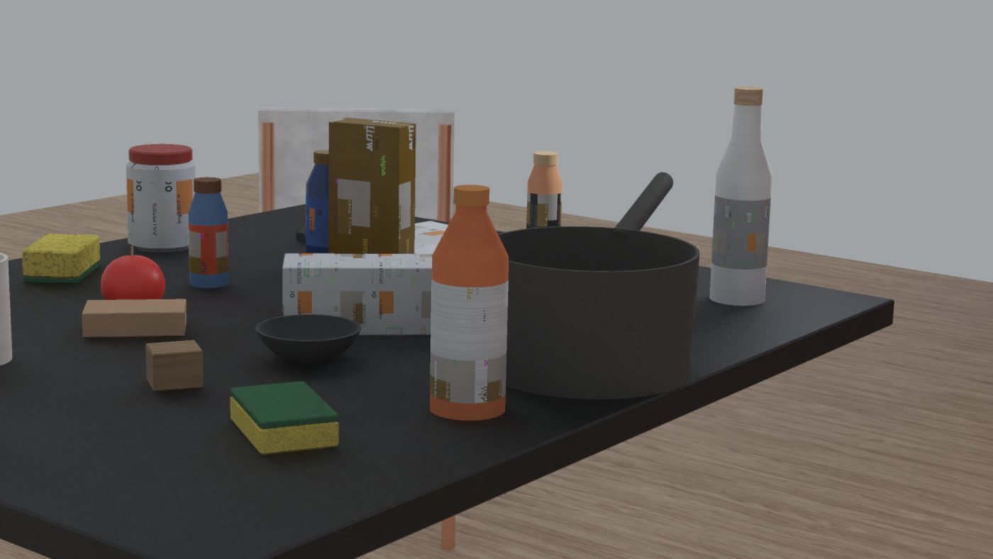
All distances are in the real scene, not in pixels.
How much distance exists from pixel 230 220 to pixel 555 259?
0.71 meters

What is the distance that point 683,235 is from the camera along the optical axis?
21.975 feet

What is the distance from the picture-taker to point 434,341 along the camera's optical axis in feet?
4.70

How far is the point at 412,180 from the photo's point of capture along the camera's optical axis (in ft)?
6.29

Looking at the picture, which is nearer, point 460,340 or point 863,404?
point 460,340

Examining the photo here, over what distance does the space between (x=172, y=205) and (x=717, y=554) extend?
5.970 ft

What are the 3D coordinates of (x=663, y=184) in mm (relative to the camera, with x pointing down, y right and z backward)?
(-99, 173, -1774)

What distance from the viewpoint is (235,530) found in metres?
1.18

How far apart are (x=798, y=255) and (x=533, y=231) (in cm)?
487.3

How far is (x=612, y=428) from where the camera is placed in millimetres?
1457

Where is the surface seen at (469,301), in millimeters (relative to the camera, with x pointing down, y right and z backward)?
(18, -22, -1406)

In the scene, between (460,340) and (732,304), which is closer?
(460,340)

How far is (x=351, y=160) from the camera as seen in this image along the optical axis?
190.8 centimetres

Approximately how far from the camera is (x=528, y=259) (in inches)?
64.89

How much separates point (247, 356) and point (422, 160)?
2127 millimetres

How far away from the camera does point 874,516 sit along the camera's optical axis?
3.74 meters

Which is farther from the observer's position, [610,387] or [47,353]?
[47,353]
